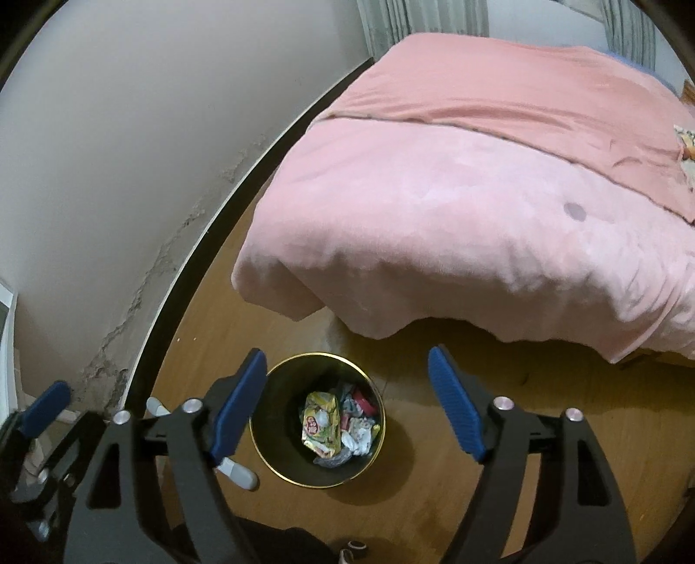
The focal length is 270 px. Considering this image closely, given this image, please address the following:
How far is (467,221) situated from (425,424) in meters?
0.463

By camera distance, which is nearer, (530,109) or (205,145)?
(530,109)

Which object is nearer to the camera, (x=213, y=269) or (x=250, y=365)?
(x=250, y=365)

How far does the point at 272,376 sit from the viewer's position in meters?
0.421

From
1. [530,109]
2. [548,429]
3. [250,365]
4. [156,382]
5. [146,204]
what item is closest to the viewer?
[548,429]

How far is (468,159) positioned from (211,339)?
32.29 inches

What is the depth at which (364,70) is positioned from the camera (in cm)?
169.9

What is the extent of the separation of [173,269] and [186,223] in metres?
0.164

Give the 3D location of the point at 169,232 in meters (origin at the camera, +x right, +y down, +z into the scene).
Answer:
(-0.598, -0.171, 0.728)

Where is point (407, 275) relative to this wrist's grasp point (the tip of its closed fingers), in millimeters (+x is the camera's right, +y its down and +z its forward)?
(63, -46, 164)

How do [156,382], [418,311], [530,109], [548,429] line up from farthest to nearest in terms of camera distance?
[156,382], [530,109], [418,311], [548,429]

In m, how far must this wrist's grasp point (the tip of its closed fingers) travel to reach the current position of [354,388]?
0.444

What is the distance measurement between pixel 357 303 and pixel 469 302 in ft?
0.487

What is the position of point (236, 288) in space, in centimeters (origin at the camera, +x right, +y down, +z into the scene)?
(-18.1, 0.8, 40.3)

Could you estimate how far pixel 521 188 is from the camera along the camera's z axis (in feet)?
0.999

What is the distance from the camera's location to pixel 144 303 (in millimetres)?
679

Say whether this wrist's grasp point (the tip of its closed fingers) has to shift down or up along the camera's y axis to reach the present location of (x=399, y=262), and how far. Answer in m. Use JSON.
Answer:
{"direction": "up", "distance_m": 0.059}

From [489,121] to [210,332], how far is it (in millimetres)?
944

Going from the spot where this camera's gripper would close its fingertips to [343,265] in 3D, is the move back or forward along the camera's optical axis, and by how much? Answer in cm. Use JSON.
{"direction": "forward", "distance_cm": 17.8}

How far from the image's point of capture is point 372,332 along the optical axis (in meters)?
0.405

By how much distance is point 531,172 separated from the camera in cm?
32.8

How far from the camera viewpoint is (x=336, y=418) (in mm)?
511

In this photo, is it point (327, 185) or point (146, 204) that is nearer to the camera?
point (327, 185)

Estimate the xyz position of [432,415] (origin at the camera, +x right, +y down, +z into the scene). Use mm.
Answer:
(189, 298, 530)

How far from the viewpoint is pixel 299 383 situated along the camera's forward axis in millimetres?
497

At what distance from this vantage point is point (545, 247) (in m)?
0.243

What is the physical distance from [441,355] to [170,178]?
92.0 centimetres
